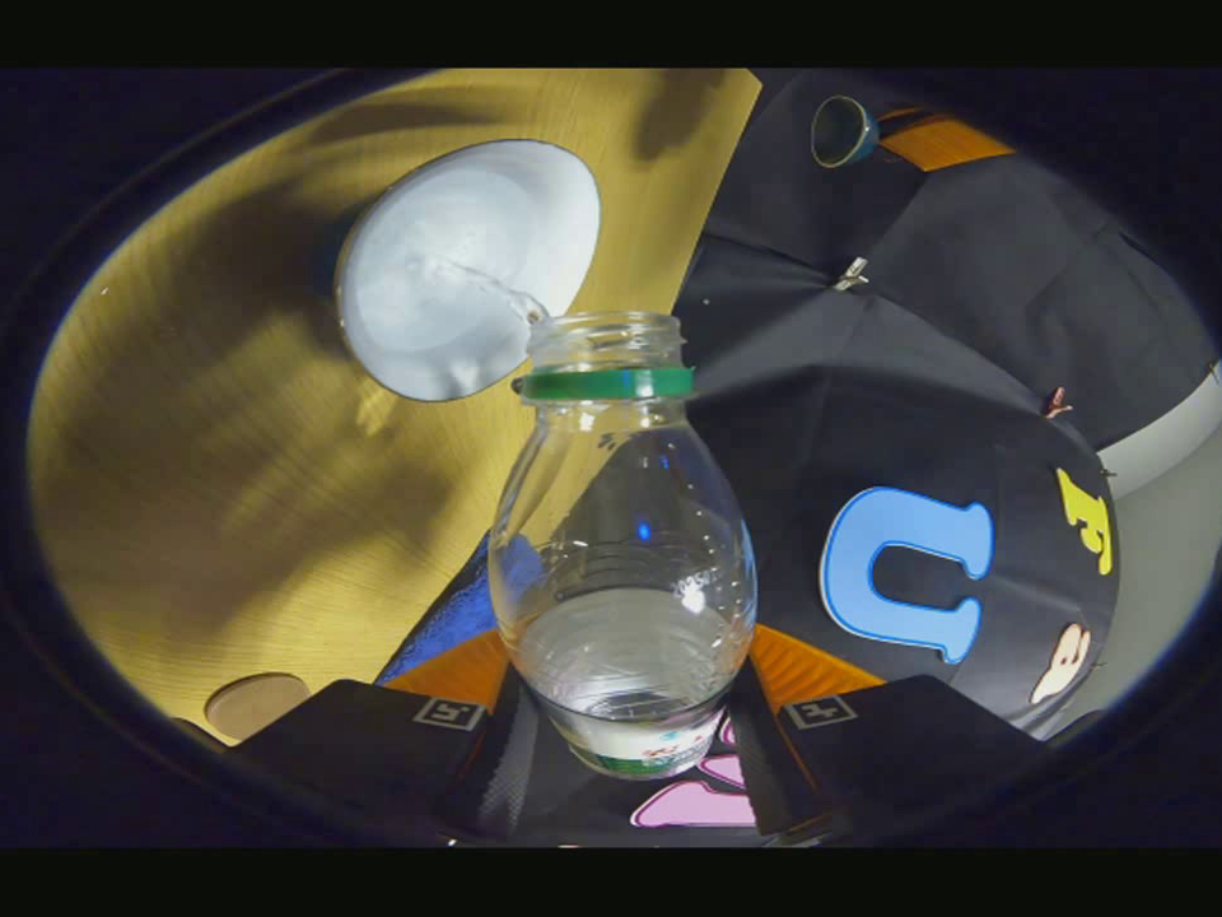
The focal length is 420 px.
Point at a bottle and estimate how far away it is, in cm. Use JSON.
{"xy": [620, 552], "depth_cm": 8.4}
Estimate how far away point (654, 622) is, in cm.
8.6
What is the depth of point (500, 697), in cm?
9.2
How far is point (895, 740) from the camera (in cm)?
5.7
